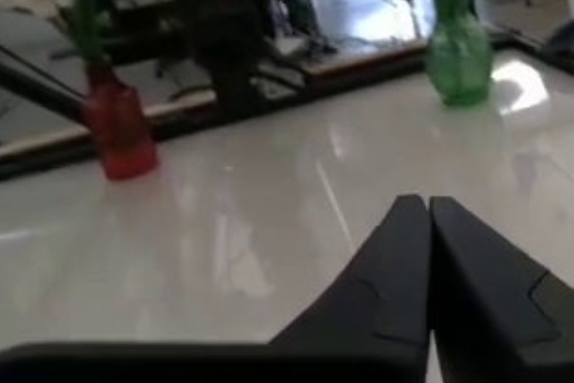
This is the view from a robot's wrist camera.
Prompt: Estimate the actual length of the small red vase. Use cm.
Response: Probably 12.4 cm.

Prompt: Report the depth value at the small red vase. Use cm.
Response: Approximately 62.4 cm.

